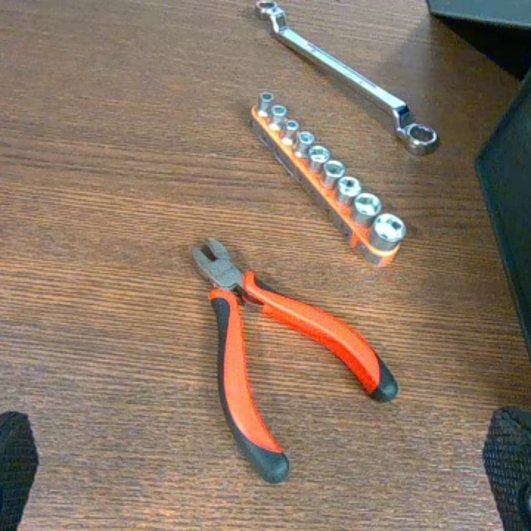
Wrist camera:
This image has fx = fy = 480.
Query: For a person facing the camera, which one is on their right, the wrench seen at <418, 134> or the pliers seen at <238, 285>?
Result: The pliers
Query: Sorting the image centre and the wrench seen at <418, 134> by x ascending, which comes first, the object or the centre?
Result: The centre
